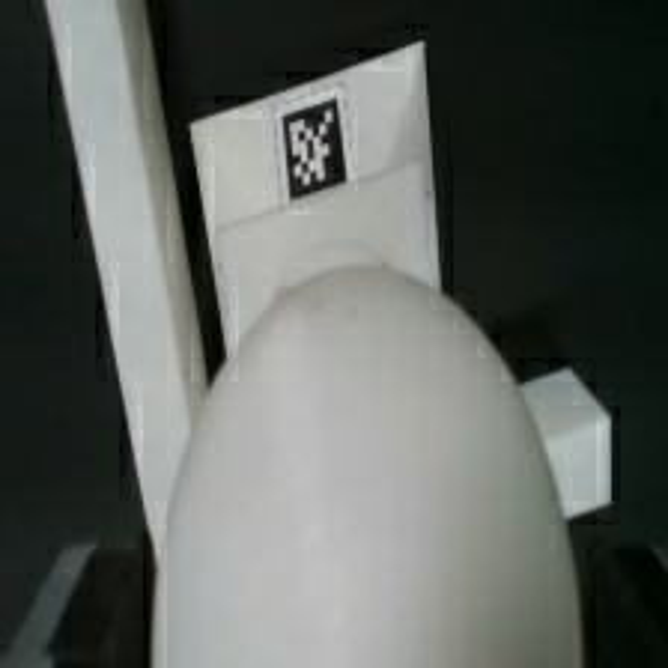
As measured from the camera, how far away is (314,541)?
50 millimetres

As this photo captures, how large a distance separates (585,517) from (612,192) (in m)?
0.085

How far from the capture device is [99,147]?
0.496ft

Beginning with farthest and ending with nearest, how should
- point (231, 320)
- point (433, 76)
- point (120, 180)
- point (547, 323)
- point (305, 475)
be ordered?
1. point (547, 323)
2. point (433, 76)
3. point (120, 180)
4. point (231, 320)
5. point (305, 475)

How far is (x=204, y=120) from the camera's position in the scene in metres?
0.175

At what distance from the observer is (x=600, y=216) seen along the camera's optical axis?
0.646ft

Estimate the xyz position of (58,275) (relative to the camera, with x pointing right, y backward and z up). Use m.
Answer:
(-0.110, -0.185, 0.012)

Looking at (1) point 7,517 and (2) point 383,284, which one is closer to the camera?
(2) point 383,284

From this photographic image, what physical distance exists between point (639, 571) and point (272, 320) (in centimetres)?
6.3

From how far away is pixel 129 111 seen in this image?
0.151 m

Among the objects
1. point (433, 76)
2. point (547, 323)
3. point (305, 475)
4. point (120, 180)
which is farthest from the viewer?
point (547, 323)

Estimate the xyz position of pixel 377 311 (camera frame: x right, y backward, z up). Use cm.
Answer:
(0.5, -6.2, 0.1)

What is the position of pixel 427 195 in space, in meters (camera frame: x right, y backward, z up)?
(0.035, -0.185, 0.030)

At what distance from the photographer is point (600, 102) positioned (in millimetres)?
189

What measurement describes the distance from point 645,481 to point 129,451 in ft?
0.761

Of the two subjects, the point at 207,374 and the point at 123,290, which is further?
the point at 207,374

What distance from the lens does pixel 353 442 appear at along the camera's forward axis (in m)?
0.053

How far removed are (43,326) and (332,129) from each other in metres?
0.123

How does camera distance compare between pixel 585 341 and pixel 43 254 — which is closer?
pixel 43 254

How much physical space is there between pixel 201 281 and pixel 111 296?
0.121 feet

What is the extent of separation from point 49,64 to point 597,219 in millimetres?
217

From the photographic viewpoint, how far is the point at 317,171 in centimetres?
16.9

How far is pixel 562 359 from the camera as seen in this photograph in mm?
206
